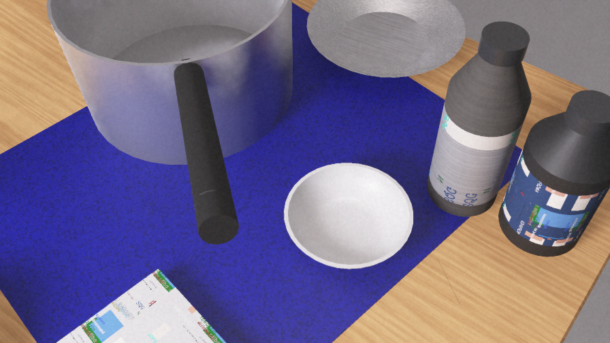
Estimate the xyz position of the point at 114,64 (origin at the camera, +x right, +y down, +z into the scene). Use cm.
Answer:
(-13.9, -7.8, 45.5)

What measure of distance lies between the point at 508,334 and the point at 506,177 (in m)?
0.143

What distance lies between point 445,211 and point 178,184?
224 millimetres

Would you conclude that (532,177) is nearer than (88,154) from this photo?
Yes

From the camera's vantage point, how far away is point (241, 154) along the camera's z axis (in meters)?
0.547

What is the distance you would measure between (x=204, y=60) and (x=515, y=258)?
0.278 meters

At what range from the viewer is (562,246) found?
46.6 centimetres

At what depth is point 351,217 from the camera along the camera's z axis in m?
0.497

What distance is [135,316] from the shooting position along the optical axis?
1.430 feet

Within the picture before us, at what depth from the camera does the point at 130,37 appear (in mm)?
634

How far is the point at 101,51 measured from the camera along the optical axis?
0.605 meters

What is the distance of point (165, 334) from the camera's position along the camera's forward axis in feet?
1.401

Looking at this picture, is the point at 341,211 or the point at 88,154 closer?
the point at 341,211

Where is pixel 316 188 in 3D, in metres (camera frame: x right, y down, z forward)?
(0.009, 0.014, 0.505)

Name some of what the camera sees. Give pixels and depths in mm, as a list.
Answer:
- pot (149, 91): 471 mm
- bowl (348, 216): 498 mm
- plate (387, 35): 642 mm
- bottle (480, 122): 419 mm

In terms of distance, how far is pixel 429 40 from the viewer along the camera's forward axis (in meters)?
0.635

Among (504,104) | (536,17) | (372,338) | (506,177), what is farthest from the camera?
(536,17)

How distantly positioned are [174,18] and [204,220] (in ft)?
1.245
